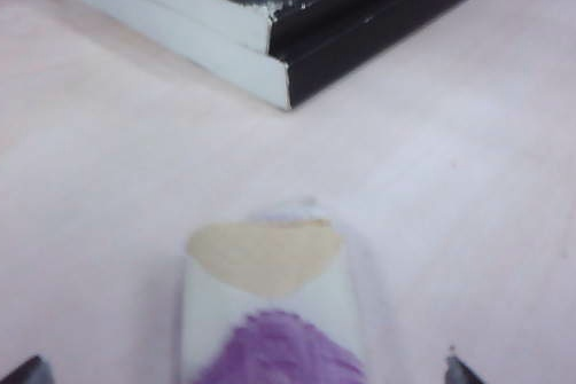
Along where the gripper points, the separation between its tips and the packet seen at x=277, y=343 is 4 centimeters.
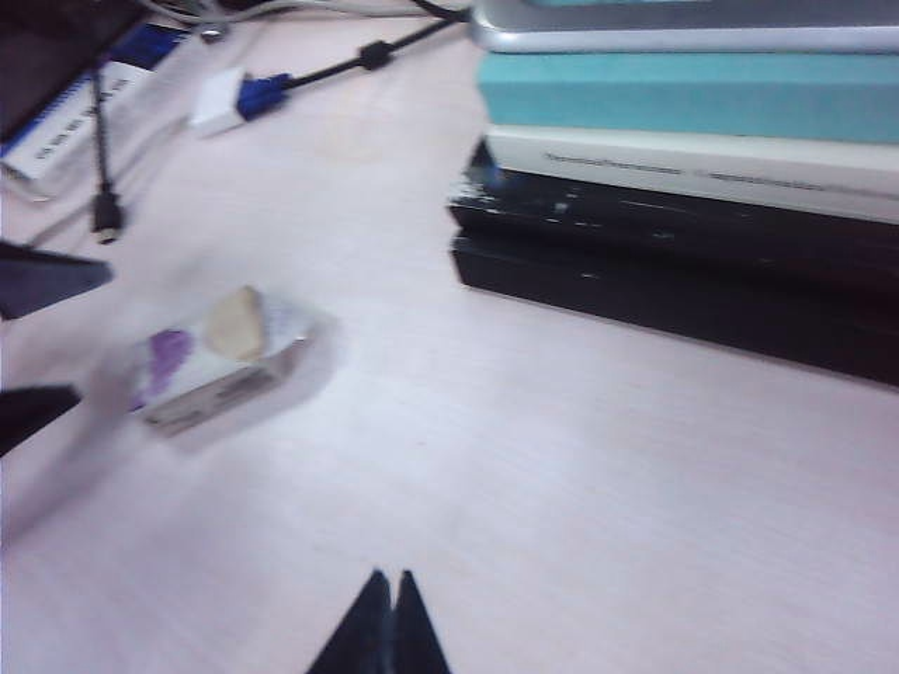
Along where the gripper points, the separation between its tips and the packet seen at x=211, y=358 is 21 centimeters.
